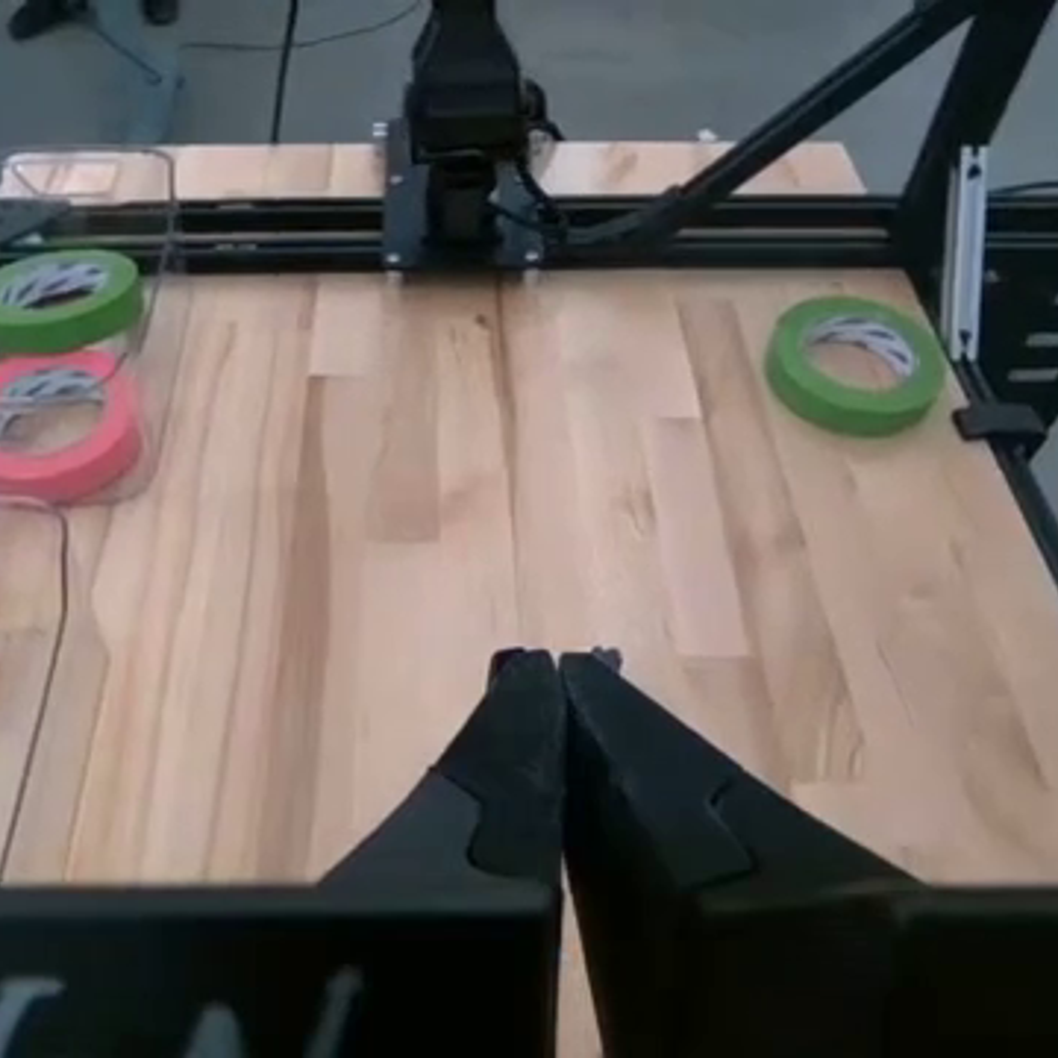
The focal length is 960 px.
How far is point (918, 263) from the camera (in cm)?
75.7
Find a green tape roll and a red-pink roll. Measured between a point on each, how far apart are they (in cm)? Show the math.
Green tape roll: pixel (862, 412), depth ≈ 65.0 cm
Red-pink roll: pixel (60, 474), depth ≈ 59.9 cm
Offset across the image ≈ 52.9 cm
Depth offset = 65.0 - 59.9 = 5.1 cm
Total distance = sqrt(offset across the image^2 + depth offset^2) = sqrt(52.9^2 + 5.1^2) = 53.1 cm
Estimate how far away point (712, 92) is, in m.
2.639
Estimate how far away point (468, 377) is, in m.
0.689
